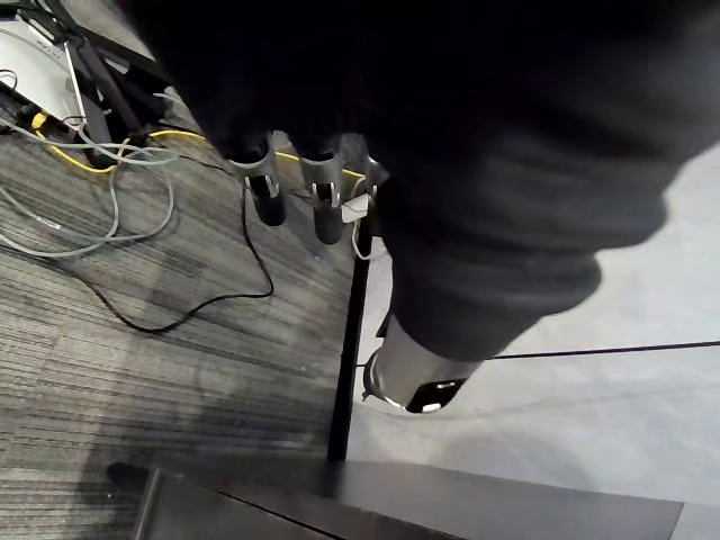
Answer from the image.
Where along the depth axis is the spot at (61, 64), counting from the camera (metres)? 0.456
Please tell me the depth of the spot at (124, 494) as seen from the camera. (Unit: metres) 0.458
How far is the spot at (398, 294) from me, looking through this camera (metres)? 0.086
